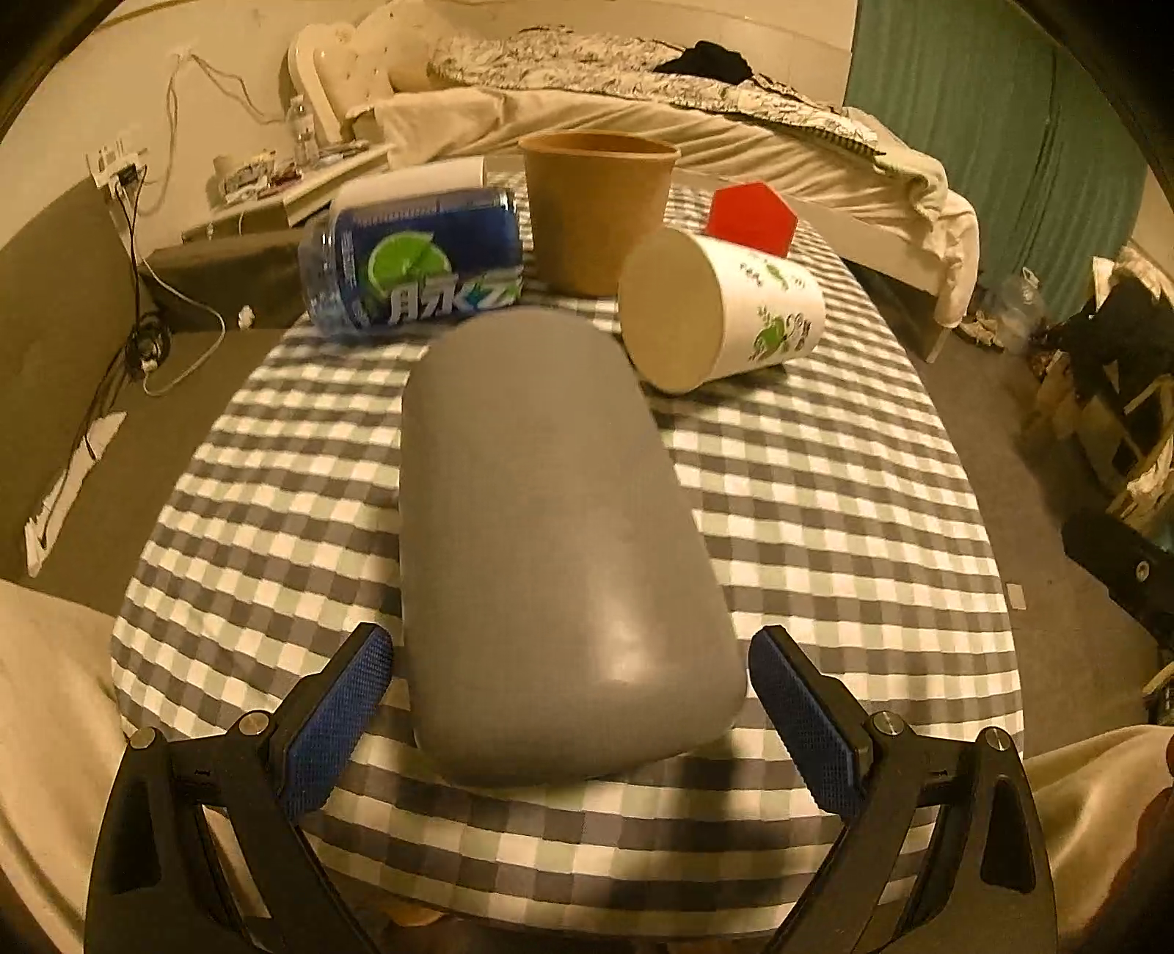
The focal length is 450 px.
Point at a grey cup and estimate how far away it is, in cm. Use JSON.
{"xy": [551, 544], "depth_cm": 8.1}
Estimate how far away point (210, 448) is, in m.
0.166
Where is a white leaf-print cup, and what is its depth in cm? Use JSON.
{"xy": [723, 318], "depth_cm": 14.2}
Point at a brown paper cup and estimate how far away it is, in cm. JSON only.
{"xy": [596, 208], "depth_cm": 18.9}
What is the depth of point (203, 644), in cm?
11.5
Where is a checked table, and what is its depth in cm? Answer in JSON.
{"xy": [844, 528], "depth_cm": 15.2}
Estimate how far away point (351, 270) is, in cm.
16.9
